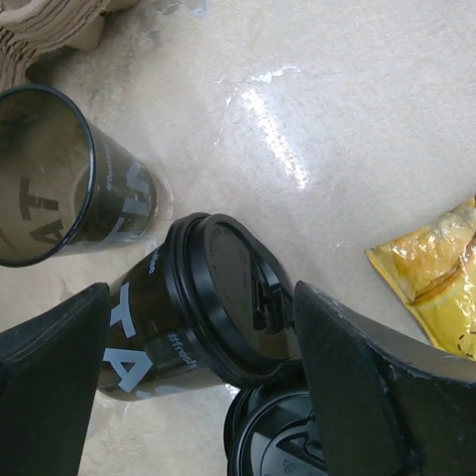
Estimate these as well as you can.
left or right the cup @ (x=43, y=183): Left.
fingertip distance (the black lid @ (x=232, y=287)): 0.023 m.
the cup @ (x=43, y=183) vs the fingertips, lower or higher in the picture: Higher.
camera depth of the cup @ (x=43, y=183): 0.247 m.
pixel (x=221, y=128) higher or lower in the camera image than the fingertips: Higher.
